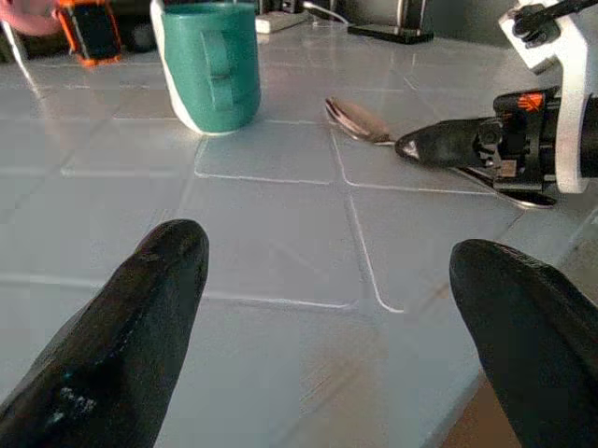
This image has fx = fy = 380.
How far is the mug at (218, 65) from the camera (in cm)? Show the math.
Actual span ≈ 7.6 cm
Endpoints: (162, 69), (258, 63)
Span in the image = √((258 - 162)² + (69 - 63)²) = 96 px
Distance = focal length · actual span / span in the image = 380 · 7.6 / 96 = 30.1 cm
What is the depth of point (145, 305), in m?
0.07
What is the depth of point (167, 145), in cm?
31.4
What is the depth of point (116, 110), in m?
0.39
